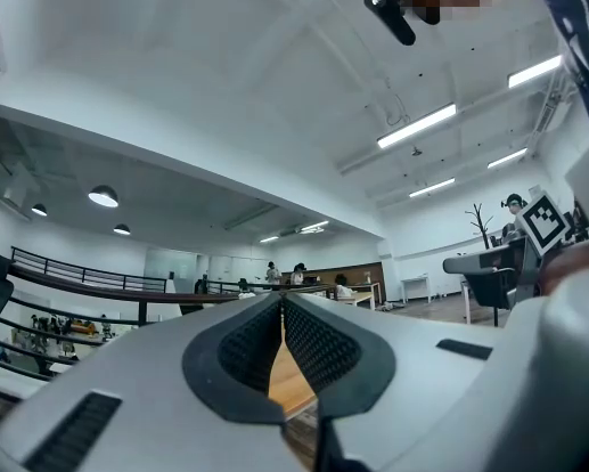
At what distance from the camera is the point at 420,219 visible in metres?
4.93

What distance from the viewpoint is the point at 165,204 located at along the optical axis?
4.79m

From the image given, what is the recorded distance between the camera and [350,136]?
10.006ft

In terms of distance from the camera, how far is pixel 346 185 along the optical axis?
13.170 feet

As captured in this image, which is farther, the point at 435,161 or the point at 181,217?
the point at 181,217

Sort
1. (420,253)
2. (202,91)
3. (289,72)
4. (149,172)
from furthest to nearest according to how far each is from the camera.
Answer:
1. (420,253)
2. (149,172)
3. (289,72)
4. (202,91)

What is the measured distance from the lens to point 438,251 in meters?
4.55

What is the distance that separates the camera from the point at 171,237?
17.719 ft

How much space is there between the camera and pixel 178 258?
6.11 m

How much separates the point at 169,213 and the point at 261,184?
17.686 feet

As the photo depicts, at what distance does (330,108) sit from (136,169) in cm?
460.3

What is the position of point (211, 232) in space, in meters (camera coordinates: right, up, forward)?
(-3.287, 0.104, 6.408)

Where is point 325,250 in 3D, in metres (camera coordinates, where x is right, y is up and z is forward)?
(1.308, -0.616, 7.366)

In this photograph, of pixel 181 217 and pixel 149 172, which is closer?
pixel 149 172

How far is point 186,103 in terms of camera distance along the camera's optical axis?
1369 millimetres

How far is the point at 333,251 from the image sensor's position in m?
6.53

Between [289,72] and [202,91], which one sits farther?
[289,72]

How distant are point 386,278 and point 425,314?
6.807 feet

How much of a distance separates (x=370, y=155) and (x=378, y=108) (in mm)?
1102

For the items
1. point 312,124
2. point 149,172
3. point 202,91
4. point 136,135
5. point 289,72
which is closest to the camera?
point 136,135

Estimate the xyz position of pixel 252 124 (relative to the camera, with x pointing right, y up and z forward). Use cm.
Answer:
(-58.1, 155.6, 207.2)

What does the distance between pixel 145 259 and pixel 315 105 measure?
7.23 m

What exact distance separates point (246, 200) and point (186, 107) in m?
3.81
